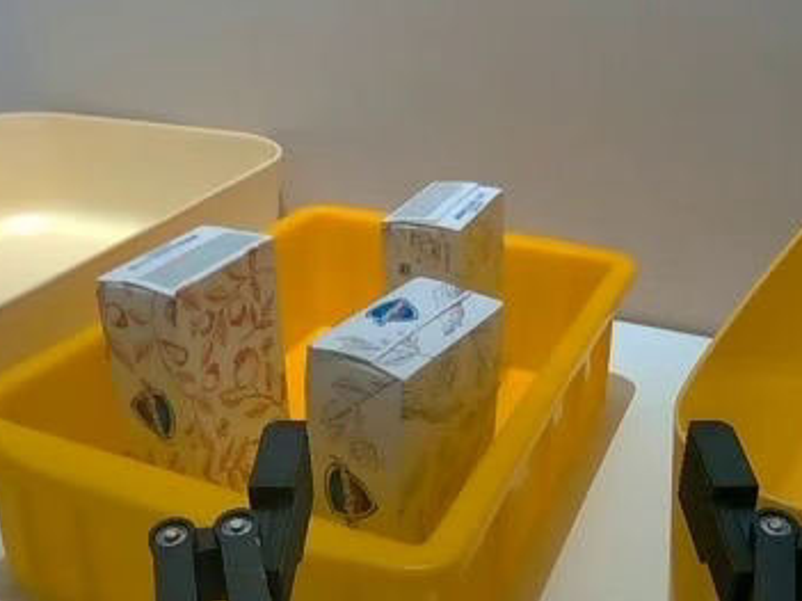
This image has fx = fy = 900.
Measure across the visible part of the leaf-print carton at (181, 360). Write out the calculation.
Actual size ≈ 6.6 cm
Edges: (113, 366), (282, 352)
Apparent size = √((282 − 113)² + (366 − 352)²) = 170 px
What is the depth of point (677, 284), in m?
0.511
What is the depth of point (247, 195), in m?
0.507
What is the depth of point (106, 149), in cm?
61.5
